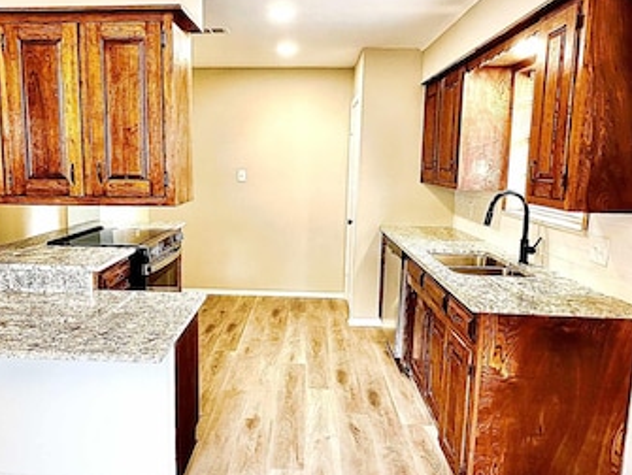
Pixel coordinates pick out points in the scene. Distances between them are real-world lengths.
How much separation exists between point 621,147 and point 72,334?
2194 millimetres

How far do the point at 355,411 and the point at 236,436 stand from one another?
2.48 feet

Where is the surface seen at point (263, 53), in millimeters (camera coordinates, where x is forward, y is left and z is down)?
(4584, 507, -1708)

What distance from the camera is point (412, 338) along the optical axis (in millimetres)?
3465

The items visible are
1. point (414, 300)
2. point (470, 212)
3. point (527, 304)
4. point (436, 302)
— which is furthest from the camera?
point (470, 212)

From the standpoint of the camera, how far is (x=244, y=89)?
528cm

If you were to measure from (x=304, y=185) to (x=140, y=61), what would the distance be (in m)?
3.27

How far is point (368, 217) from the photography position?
4559mm

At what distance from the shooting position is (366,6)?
3.15m

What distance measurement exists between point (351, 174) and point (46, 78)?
10.9 ft

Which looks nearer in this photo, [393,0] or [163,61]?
[163,61]

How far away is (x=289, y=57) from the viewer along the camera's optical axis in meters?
4.76

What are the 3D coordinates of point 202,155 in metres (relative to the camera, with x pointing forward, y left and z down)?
(5.37, 1.25, -0.90)

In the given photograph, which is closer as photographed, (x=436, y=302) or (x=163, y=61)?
(x=163, y=61)

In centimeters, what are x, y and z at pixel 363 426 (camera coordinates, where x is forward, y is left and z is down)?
(297, -25, 107)

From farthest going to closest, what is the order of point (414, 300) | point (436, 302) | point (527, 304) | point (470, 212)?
point (470, 212), point (414, 300), point (436, 302), point (527, 304)

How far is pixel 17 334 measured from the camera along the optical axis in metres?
1.82

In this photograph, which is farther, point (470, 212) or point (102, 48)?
point (470, 212)

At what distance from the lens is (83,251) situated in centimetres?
286

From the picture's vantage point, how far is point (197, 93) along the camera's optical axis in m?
5.31

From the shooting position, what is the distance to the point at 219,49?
443 cm

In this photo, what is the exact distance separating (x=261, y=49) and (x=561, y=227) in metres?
2.98

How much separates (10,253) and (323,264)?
11.0 feet
